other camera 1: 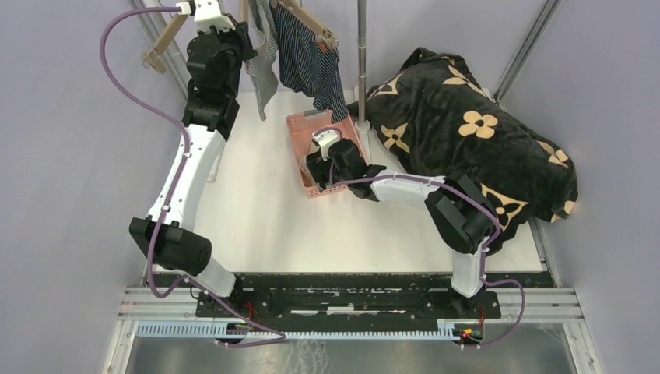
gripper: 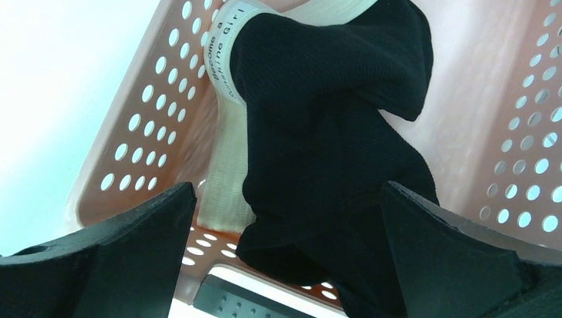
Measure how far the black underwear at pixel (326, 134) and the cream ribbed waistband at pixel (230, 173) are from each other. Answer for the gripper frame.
Between the black underwear at pixel (326, 134) and the cream ribbed waistband at pixel (230, 173), the distance is 7.3 cm.
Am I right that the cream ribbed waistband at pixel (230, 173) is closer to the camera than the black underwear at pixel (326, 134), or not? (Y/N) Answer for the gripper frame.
N
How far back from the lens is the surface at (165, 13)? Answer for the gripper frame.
The surface at (165, 13) is at a depth of 14.4 cm.
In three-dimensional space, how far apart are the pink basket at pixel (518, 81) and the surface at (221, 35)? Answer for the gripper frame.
As the crow flies, the pink basket at pixel (518, 81) to the surface at (221, 35) is 19.3 cm.
